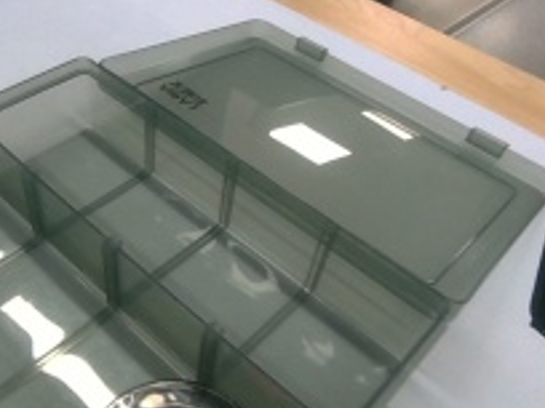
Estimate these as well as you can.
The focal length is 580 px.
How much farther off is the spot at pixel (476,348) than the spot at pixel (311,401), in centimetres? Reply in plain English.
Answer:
The spot at pixel (476,348) sits 3.2 cm further back.
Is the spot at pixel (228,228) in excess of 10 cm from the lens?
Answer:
yes
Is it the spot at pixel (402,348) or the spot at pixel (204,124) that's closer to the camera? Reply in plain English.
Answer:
The spot at pixel (402,348) is closer.
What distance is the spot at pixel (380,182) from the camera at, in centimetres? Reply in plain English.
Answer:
That's 29.7 cm.
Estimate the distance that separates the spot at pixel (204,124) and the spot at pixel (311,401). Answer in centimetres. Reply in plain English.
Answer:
About 15.5 cm apart.
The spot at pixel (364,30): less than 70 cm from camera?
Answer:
yes
